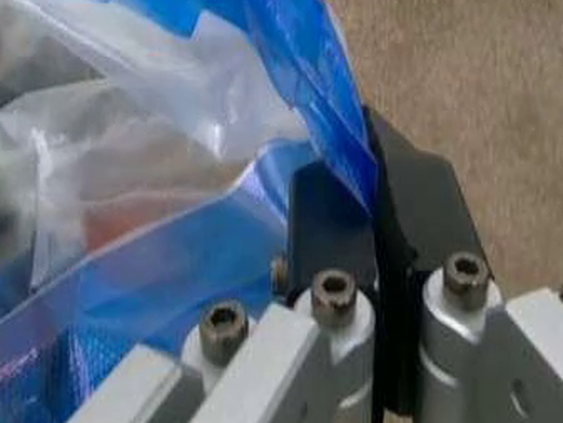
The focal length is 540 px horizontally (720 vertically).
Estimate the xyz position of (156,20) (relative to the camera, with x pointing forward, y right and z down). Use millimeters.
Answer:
(127, -30, -34)

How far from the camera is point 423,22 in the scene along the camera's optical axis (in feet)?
1.623

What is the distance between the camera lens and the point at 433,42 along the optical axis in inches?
19.19

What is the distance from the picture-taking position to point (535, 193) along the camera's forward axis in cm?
43.7

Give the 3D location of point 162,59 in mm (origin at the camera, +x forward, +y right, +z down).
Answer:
(130, -28, -28)

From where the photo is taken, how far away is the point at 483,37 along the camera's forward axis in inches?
19.34

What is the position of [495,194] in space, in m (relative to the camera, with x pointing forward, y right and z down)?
(0.437, 0.175, -0.011)

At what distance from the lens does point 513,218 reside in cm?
42.9

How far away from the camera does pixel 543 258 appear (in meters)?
0.417

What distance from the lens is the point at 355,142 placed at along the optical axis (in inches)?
4.58

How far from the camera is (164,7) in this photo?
125 mm

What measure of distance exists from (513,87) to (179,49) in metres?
0.420

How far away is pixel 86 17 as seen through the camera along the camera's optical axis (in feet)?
0.419
